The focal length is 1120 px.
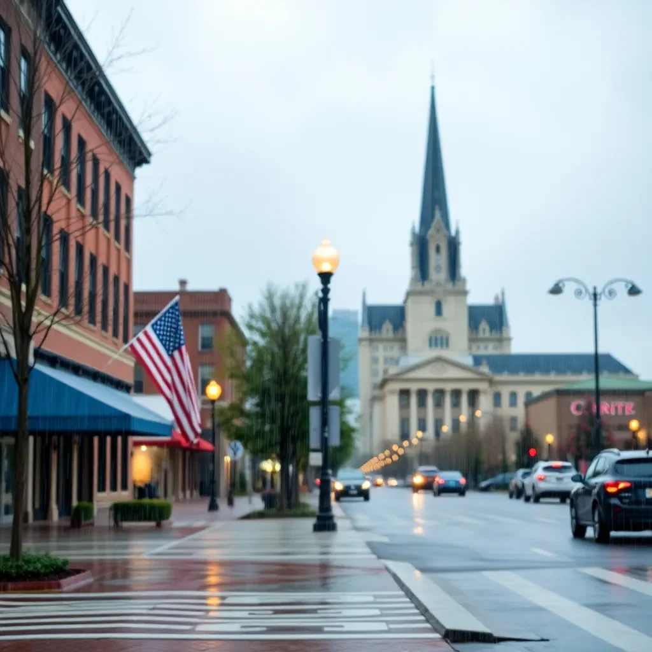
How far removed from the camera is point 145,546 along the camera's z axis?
71.9ft

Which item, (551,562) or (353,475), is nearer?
(551,562)

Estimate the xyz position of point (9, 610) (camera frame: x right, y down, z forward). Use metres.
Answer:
(-3.38, 3.04, 11.92)

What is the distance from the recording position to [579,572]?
612 inches

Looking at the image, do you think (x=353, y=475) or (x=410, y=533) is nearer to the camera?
(x=410, y=533)

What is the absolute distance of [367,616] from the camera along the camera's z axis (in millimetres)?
11242

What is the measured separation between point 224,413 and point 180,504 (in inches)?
486

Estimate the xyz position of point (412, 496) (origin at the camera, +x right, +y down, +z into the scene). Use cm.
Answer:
(505, 989, 6481)

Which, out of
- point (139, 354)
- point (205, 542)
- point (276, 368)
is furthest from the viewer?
point (276, 368)

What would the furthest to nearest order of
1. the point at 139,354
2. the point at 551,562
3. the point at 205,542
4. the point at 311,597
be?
the point at 139,354 > the point at 205,542 > the point at 551,562 > the point at 311,597

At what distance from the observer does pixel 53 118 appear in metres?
17.6

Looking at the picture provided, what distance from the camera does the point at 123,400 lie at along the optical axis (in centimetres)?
3256

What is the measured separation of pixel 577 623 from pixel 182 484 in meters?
54.3

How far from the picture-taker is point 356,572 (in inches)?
620

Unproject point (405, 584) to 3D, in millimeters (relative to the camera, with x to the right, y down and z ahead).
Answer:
(971, 3171, 13680)

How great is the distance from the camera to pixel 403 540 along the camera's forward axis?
22969 millimetres

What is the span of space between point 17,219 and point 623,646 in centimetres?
2051

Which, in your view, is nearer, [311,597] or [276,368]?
[311,597]

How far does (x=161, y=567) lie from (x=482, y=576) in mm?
5033

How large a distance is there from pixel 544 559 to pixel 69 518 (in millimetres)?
19471

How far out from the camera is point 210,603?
1247 cm

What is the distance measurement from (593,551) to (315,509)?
23332mm

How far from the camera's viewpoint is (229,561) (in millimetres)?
18094
